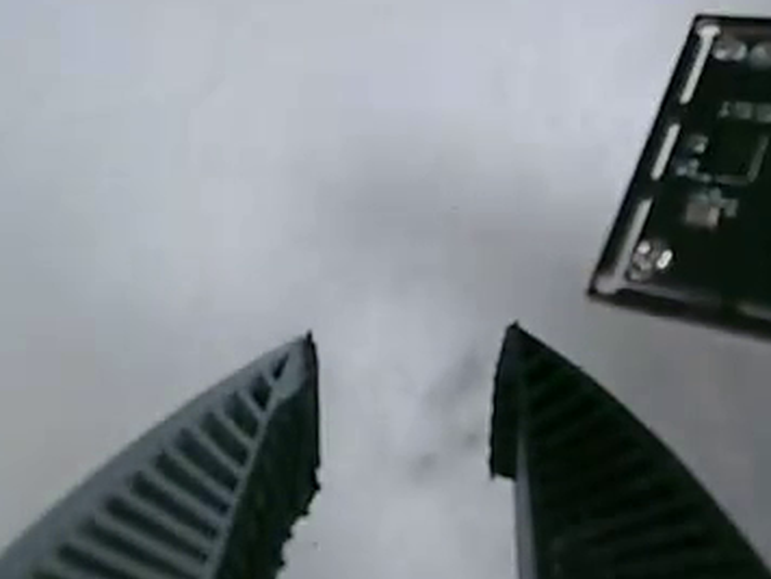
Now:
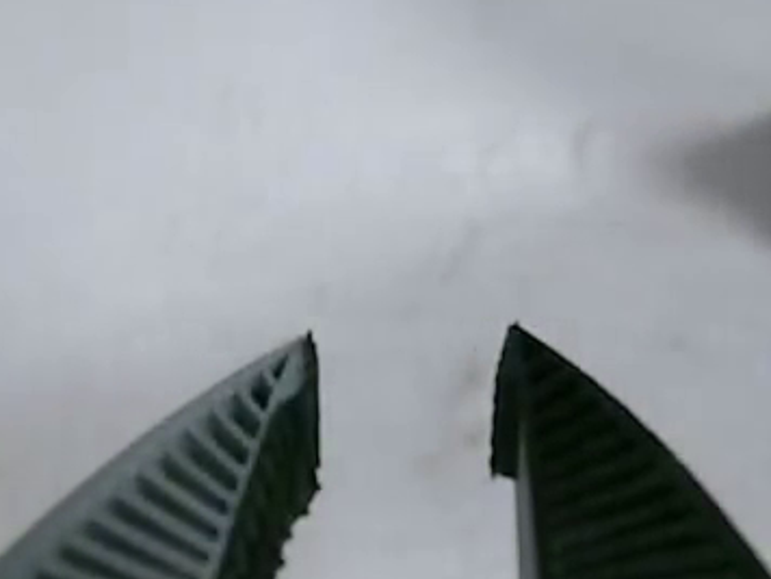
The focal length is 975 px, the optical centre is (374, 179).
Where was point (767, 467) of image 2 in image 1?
out of view
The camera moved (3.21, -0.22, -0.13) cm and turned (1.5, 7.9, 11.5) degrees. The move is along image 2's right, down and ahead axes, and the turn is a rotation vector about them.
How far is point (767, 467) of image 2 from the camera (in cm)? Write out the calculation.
Match in image 1: out of view, so can't triangulate
Depth: about 20.0 cm
